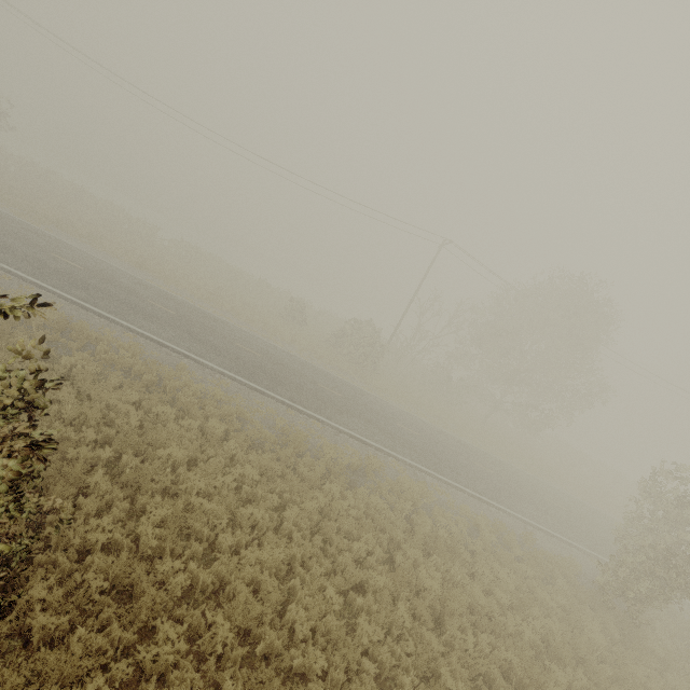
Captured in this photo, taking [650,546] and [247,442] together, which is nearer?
[247,442]

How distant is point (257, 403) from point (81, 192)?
34435 mm

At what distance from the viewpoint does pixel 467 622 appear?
343 inches

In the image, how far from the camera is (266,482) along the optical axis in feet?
32.8

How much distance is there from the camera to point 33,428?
434cm

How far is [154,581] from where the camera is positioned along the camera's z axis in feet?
19.9

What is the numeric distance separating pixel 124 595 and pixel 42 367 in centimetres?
502

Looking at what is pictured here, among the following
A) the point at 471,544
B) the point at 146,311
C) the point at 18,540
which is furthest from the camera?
the point at 146,311

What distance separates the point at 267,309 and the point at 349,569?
78.7 ft

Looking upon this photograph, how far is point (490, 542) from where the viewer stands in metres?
12.8

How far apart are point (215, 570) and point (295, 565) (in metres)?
1.92

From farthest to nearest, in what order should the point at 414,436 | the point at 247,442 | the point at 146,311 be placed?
1. the point at 414,436
2. the point at 146,311
3. the point at 247,442

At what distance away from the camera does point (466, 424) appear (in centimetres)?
2809

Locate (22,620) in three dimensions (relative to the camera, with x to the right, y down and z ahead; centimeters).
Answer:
(-462, 395, 494)

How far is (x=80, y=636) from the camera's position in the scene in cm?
507

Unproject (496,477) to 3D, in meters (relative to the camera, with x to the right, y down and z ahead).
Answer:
(8.58, 7.48, 19.55)

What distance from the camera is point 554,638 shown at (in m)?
9.83

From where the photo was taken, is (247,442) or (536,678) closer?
(536,678)

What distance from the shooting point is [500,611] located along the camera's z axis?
9.88 meters

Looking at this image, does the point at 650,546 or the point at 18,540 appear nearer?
the point at 18,540

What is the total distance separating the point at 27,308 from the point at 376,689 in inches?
309

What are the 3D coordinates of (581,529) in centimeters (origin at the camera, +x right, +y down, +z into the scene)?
(1275, 997, 1859)

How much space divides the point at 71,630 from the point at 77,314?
12038 mm
